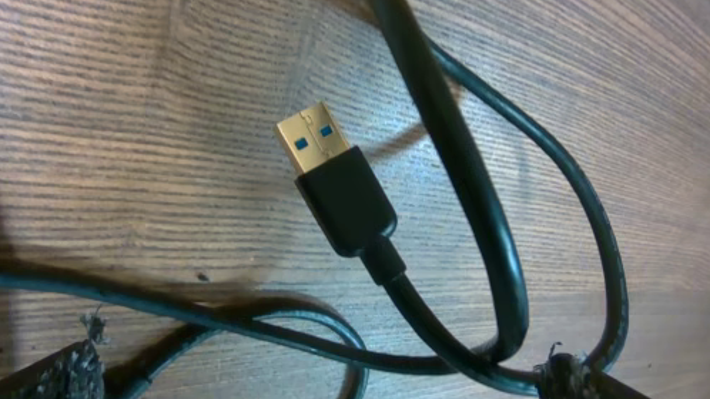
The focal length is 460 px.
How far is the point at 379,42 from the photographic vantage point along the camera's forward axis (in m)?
0.142

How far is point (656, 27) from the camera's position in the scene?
0.219 meters

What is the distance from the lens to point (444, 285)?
0.208 m

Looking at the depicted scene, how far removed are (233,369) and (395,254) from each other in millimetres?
95

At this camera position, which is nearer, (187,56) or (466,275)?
(187,56)

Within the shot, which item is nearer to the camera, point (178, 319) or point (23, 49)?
point (23, 49)

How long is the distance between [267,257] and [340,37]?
0.072 metres

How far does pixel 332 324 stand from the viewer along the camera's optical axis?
0.172 metres

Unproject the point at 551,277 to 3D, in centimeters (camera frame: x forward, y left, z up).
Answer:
(25.8, -10.7, -4.3)

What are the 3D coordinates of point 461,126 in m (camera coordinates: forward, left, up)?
(0.081, -0.018, 0.013)

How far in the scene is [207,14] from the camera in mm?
112

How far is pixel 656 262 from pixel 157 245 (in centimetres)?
34.0

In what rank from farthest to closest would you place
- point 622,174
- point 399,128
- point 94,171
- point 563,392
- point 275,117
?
point 622,174 > point 399,128 > point 275,117 > point 94,171 > point 563,392

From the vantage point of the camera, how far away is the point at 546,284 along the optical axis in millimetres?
260

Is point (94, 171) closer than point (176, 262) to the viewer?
Yes

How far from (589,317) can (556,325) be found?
37 mm

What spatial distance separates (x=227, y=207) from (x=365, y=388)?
0.369 feet

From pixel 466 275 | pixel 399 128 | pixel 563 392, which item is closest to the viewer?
pixel 563 392

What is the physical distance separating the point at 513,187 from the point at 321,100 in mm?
108

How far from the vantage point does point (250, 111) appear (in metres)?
0.128

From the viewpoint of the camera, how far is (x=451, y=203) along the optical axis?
189 mm

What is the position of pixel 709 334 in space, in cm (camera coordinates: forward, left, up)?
(49.0, -36.4, -13.9)

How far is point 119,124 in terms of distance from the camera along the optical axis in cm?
11.1
